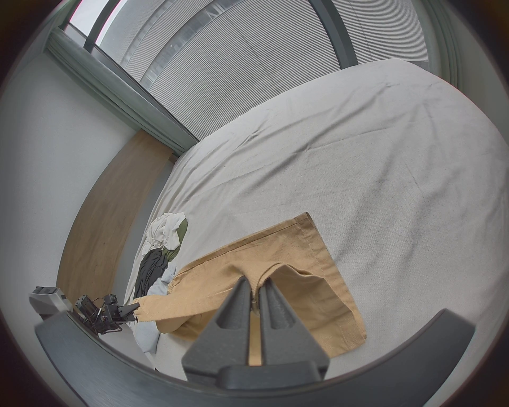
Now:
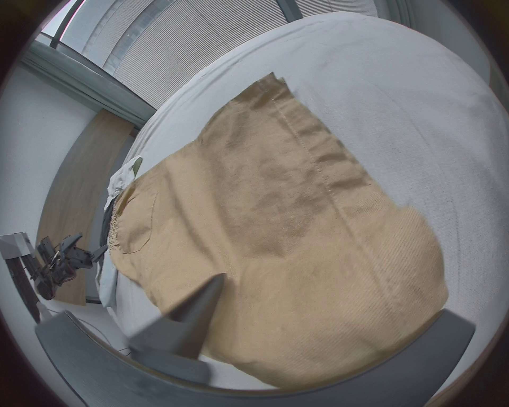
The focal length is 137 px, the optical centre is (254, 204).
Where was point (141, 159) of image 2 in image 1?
[186, 222]
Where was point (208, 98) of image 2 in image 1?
[275, 208]
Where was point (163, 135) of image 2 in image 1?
[216, 216]
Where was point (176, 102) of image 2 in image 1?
[225, 160]
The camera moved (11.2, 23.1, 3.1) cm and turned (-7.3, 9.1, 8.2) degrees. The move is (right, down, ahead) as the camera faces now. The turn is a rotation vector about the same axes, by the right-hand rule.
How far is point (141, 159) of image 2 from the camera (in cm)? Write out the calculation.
Same point in image 1: (186, 222)
Lens distortion: too large to triangulate
Estimated depth: about 43.3 cm
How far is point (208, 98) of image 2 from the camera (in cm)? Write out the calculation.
Same point in image 1: (275, 208)
Lens distortion: too large to triangulate
Estimated depth: about 28.2 cm
